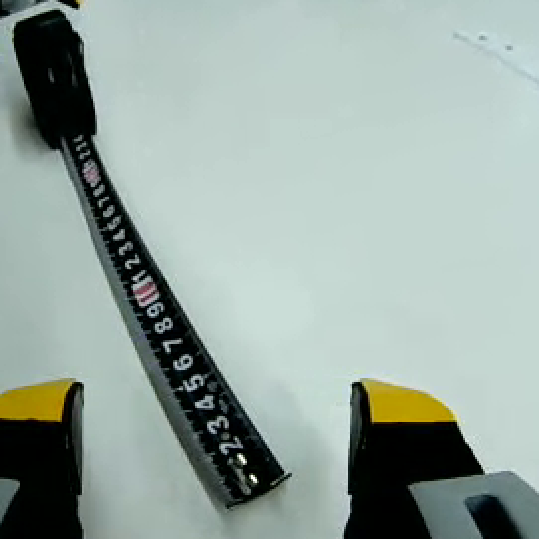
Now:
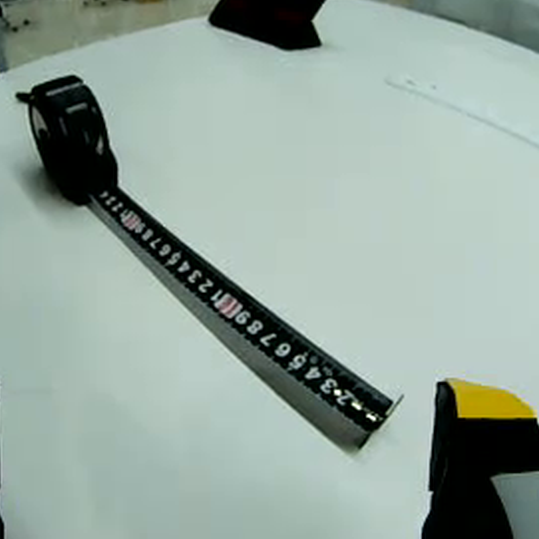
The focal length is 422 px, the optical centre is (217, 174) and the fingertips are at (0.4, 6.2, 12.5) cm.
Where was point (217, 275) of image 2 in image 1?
[145, 251]
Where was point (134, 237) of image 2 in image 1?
[87, 192]
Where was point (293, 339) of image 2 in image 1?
[198, 352]
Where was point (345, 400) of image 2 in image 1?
[229, 449]
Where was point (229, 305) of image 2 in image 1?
[147, 291]
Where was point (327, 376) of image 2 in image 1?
[220, 412]
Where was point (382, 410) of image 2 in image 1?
[268, 478]
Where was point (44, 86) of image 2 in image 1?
[33, 19]
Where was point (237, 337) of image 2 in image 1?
[141, 333]
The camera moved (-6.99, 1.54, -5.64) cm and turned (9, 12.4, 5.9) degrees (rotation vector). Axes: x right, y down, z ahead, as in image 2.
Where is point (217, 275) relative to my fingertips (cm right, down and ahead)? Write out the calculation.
In image 1: (145, 251)
Lens distortion: small
Corrected for the turn = (145, 251) rotated by (-9, -12.4, -5.9) degrees = (53, 343)
Disparity in x = 53 − 217 = -164 px
Pixels from centre = 53 − 217 = -164 px
Depth = (focal length × move right − pixels from centre × move ahead) / disparity = (422 × (-6.99) − (-164) × (-5.64)) / (-164) = (-2949.78 − 924.96) / (-164) = -3874.74 / (-164) = 23.6 cm
Right of the camera = (x − centre x) × depth / focal length = (217 − 217) × 23.6 / 422 = 0.0 cm
Down from the camera = (y − centre y) × depth / focal length = (275 − 174) × 23.6 / 422 = 5.6 cm
Offset = (right, down, depth) − fingertips = (0.0, 5.6, 23.6) − (0.4, 6.2, 12.5) = (-0.4, -0.6, 11.1) cm
Between the fingers? no
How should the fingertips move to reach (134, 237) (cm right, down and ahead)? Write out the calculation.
In image 1: (87, 192)
Lens distortion: small
Corrected for the turn = (87, 192) rotated by (-9, -12.4, -5.9) degrees = (-20, 285)
Disparity in x = -20 − 134 = -154 px
Pixels from centre = -20 − 217 = -237 px
Depth = (focal length × move right − pixels from centre × move ahead) / disparity = (422 × (-6.99) − (-237) × (-5.64)) / (-154) = (-2949.78 − 1336.68) / (-154) = -4286.46 / (-154) = 27.8 cm
Right of the camera ≈ -5.6 cm
Down from the camera ≈ 4.3 cm
Offset = (right, down, depth) − fingertips = (-5.6, 4.3, 27.8) − (0.4, 6.2, 12.5) = (-6.0, -1.9, 15.3) cm
Between the fingers? no
